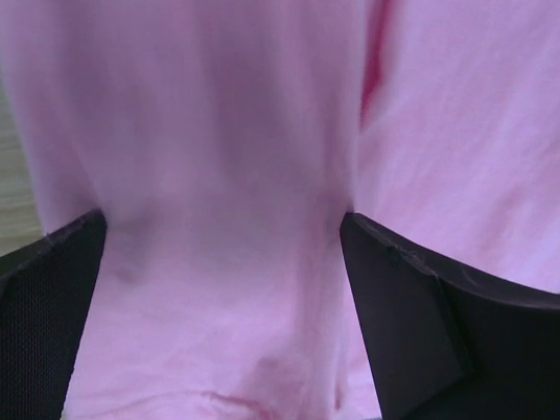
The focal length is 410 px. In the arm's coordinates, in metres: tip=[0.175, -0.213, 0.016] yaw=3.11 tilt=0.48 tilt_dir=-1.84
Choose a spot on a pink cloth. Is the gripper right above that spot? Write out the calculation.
Pink cloth: pixel (193, 62)
Spot straight below the gripper: (223, 211)
Gap right in the image ~ -0.010 m
Gap up in the image ~ 0.057 m
Image right, in the arm's axes = (cos(yaw), sin(yaw)) = (cos(3.11), sin(3.11)) = (-1.000, 0.032)
Image up, in the arm's axes = (-sin(yaw), cos(yaw)) = (-0.032, -1.000)
Move = gap right * image right + gap up * image up = -0.010 * (-1.000, 0.032) + 0.057 * (-0.032, -1.000) = (0.008, -0.057) m
New position = tip + move = (0.175, -0.213) + (0.008, -0.057) = (0.183, -0.270) m
Distance to move = sqrt(0.008**2 + (-0.057)**2) = 0.058 m
Lined up (within 0.02 m)? 0.058 >= 0.02, so no
